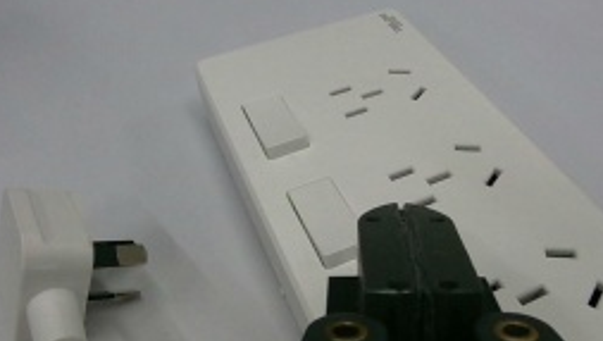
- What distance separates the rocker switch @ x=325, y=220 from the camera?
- 14.0 cm
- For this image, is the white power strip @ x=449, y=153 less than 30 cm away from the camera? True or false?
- True
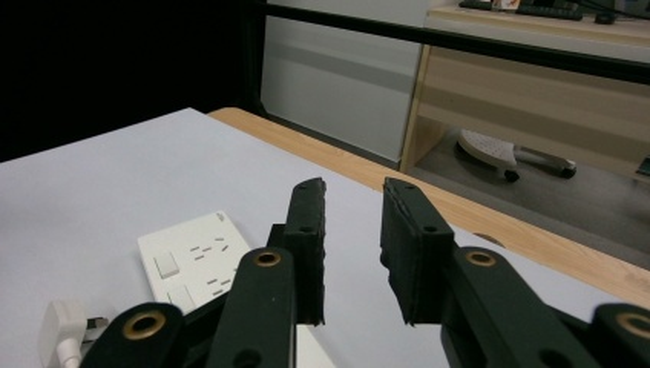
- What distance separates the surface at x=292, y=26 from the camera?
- 159.7 cm
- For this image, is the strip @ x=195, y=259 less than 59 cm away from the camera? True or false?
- True
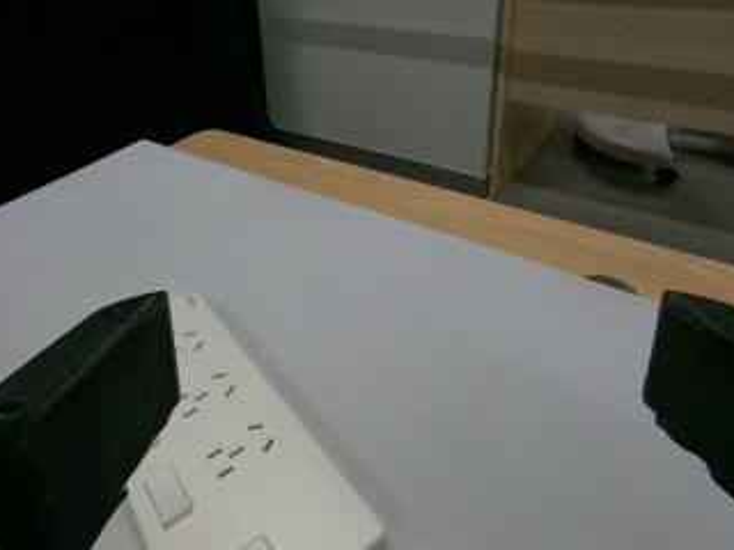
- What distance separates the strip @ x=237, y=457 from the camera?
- 24.0 cm
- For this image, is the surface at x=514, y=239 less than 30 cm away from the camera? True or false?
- False
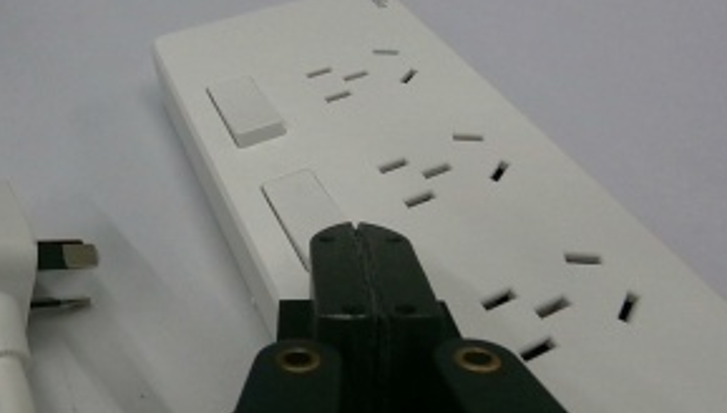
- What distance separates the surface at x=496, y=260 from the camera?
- 12.3 cm
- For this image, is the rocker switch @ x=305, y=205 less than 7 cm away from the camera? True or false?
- False
